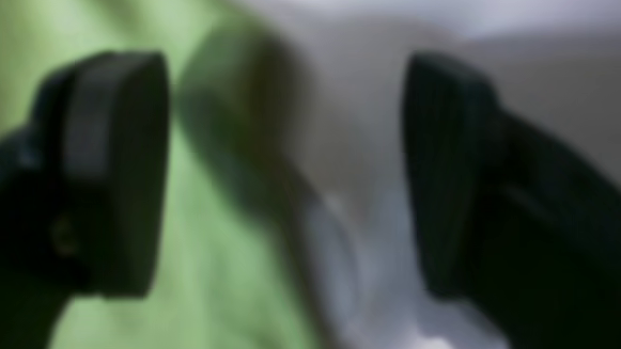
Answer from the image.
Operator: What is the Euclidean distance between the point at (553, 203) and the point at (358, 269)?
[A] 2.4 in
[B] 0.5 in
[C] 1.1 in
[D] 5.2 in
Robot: A
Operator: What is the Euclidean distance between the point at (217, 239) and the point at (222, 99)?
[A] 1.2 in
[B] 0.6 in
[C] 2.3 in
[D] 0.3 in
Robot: A
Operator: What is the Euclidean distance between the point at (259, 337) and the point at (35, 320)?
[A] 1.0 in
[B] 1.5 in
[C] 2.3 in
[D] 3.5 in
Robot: C
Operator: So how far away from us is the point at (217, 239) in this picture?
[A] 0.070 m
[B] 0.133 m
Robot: B
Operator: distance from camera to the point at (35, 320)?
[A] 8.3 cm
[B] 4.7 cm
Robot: A
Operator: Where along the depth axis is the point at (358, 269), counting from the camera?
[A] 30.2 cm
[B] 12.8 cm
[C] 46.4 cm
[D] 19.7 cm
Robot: B
